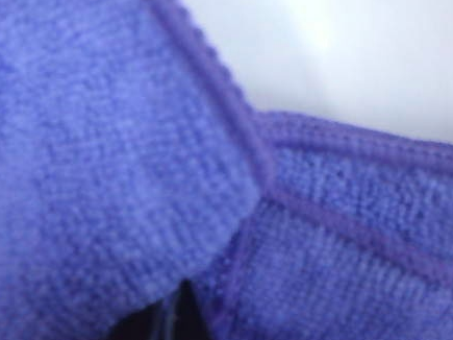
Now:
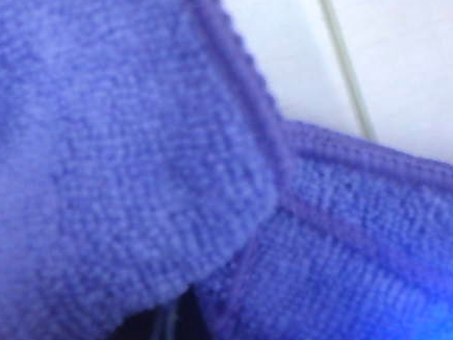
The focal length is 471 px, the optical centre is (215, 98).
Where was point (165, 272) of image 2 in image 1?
moved
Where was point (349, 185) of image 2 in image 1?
moved
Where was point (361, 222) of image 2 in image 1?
moved
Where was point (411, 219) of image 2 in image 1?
moved
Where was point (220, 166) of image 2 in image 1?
moved
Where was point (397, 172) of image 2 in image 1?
moved
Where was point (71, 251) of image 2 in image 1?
moved
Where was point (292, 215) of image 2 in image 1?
moved
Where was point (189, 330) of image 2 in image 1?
on the gripper
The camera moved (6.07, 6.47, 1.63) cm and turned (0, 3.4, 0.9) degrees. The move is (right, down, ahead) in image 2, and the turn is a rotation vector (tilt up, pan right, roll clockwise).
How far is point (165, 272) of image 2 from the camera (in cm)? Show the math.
Same point in image 1: it moved, so can't triangulate
Depth by eye ≈ 9.5 cm
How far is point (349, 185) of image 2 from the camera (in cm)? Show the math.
Same point in image 1: it moved, so can't triangulate
Depth by eye ≈ 10.9 cm
